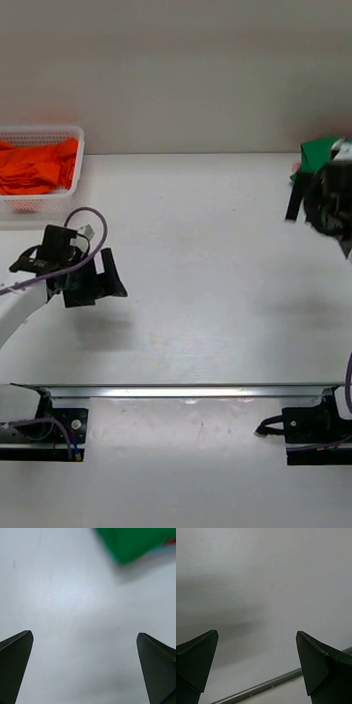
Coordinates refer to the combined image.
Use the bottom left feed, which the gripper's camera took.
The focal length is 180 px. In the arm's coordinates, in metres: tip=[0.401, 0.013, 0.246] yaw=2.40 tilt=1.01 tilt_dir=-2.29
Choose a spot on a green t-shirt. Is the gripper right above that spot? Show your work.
Green t-shirt: at (149, 528)
Going straight down, the gripper lands at: (92, 638)
Gap right in the picture ~ 0.103 m
Gap up in the picture ~ 0.194 m
Picture right, in the arm's axes = (cos(yaw), sin(yaw)) = (cos(2.40), sin(2.40)) = (-0.737, 0.675)
Picture up, in the arm's axes = (-sin(yaw), cos(yaw)) = (-0.675, -0.737)
Move = gap right * picture right + gap up * picture up = 0.103 * (-0.737, 0.675) + 0.194 * (-0.675, -0.737) = (-0.207, -0.073) m
New position = tip + move = (0.401, 0.013) + (-0.207, -0.073) = (0.194, -0.060) m
Length of the move = sqrt((-0.207)**2 + (-0.073)**2) = 0.219 m
Lined up (within 0.02 m)? 0.219 >= 0.02, so no
